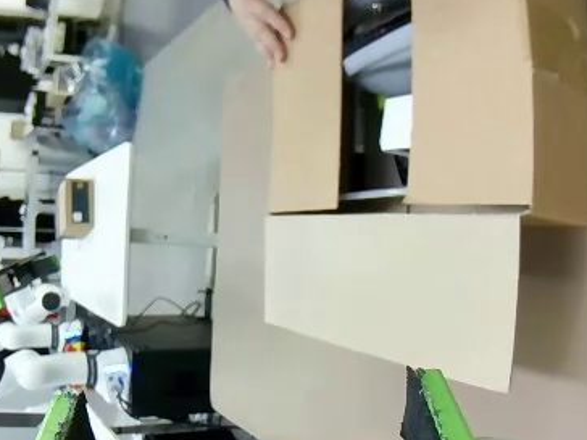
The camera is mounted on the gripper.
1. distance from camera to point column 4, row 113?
It's about 423.3 centimetres away.
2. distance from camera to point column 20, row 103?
It's about 431.0 centimetres away.
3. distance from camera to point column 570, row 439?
It's about 42.2 centimetres away.
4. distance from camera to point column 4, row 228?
It's about 409.5 centimetres away.
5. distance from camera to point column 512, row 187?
It's about 37.7 centimetres away.
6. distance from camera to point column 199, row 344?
It's about 198.8 centimetres away.
